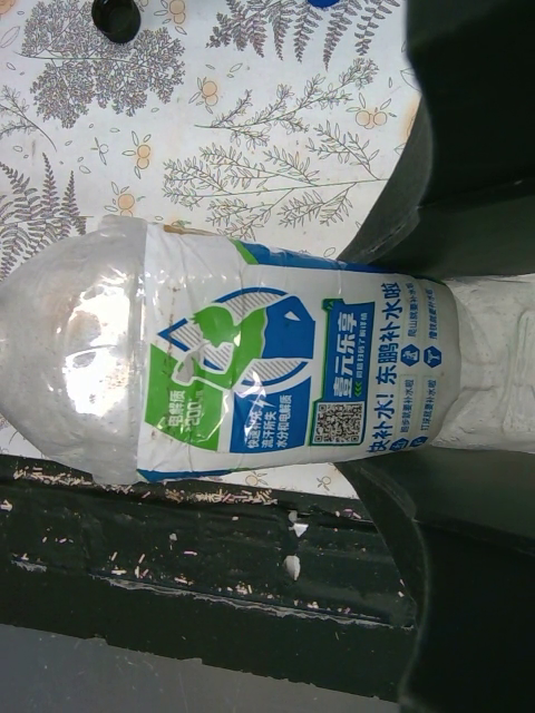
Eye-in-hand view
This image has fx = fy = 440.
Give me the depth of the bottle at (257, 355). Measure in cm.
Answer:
9
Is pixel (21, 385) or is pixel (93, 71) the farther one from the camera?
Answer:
pixel (93, 71)
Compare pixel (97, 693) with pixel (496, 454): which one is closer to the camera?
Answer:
pixel (496, 454)
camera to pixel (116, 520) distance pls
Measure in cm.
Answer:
34
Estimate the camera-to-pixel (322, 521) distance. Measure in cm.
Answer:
30
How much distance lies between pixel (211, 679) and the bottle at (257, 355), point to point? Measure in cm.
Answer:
34
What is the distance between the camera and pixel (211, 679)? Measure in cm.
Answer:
33
